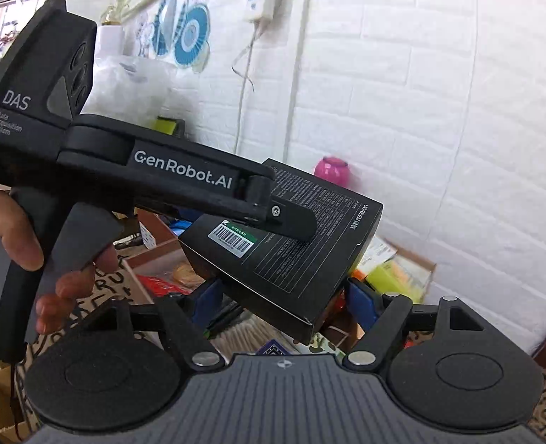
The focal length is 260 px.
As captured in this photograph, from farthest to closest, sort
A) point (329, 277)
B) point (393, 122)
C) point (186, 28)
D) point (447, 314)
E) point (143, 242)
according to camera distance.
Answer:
point (186, 28) > point (143, 242) > point (393, 122) > point (329, 277) > point (447, 314)

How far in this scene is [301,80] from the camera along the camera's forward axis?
47.4 cm

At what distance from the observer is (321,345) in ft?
0.748

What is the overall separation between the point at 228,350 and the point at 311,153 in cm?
40.4

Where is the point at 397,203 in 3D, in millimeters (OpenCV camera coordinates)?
(212, -31, 417)

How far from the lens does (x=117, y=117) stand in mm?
568

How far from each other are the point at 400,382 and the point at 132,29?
1.619 meters

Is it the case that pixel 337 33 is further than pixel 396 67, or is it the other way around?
pixel 337 33

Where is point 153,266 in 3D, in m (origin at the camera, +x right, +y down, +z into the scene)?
(-0.140, 0.052, 0.287)

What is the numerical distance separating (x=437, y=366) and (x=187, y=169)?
90 millimetres

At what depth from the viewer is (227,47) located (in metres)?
0.581

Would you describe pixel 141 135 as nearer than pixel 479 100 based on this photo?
Yes

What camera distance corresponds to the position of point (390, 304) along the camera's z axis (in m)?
0.083

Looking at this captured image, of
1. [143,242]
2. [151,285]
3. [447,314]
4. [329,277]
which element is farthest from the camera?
[143,242]

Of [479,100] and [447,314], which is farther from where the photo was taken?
[479,100]

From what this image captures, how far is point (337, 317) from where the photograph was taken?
28.0cm

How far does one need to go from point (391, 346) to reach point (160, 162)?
0.088m

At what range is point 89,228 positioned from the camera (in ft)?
0.319

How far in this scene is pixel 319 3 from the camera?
38.3cm

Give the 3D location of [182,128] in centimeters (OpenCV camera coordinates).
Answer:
(-27.3, -27.9, 73.2)

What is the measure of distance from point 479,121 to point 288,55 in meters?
0.376

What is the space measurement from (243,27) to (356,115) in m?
0.383

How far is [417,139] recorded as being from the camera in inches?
14.23
